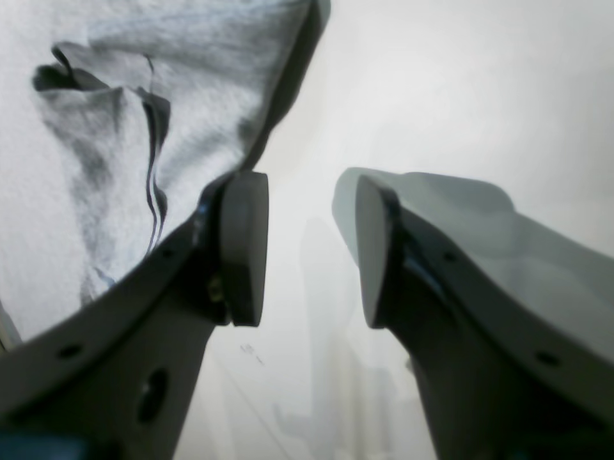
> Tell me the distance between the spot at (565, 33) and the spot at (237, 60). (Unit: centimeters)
My estimate is 9.9 cm.
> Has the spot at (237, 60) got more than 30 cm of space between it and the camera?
nope
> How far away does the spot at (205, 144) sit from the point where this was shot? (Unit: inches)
Estimated at 6.3 in.
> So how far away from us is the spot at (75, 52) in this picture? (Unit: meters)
0.182 m or so.
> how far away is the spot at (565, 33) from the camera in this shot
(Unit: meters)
Depth: 0.087 m.
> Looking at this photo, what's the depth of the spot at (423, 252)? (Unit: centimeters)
It's roughly 7.9 cm from the lens.
